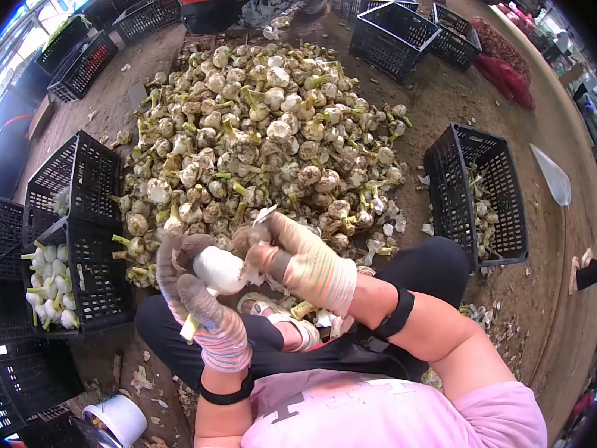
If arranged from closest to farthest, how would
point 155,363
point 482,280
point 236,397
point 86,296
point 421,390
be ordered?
1. point 421,390
2. point 236,397
3. point 86,296
4. point 155,363
5. point 482,280

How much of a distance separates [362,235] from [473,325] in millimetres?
496

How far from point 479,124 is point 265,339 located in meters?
1.302

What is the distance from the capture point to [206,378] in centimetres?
21.7

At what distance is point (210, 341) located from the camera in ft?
0.591

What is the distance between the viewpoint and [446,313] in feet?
0.712

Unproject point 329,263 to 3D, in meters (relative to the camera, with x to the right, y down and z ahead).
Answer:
(0.029, 0.036, 0.207)

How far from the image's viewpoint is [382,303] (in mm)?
218

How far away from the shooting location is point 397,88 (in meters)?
0.810

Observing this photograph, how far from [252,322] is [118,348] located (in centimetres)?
49.2

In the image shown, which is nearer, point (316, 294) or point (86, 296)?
point (316, 294)

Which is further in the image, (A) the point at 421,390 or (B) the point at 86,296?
(B) the point at 86,296

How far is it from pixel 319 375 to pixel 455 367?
194 millimetres

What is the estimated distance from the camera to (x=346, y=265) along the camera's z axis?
0.217 metres

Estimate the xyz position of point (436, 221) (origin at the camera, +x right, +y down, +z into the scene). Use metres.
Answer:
(0.487, -0.014, 0.702)

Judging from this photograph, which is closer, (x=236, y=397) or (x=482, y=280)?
(x=236, y=397)

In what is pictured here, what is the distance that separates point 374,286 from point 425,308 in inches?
2.87

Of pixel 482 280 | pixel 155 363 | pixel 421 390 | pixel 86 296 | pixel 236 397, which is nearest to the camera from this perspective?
pixel 421 390

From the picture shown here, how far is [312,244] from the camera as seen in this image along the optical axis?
212mm

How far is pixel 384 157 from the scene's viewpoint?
0.702 meters

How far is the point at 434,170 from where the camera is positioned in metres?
0.706

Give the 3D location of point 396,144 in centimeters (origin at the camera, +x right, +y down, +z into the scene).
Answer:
(36.8, -29.9, 77.3)

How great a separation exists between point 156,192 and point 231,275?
1.341 feet
